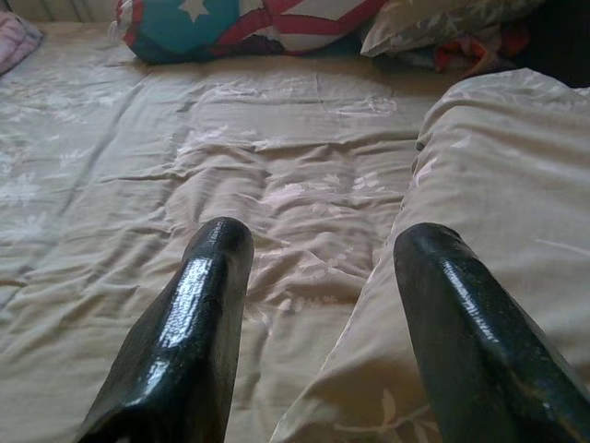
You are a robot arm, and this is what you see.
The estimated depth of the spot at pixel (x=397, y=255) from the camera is 4 inches.
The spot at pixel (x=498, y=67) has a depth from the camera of 34 inches.
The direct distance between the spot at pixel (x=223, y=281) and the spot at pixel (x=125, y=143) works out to 27 inches.
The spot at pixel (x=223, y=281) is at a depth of 3 inches.
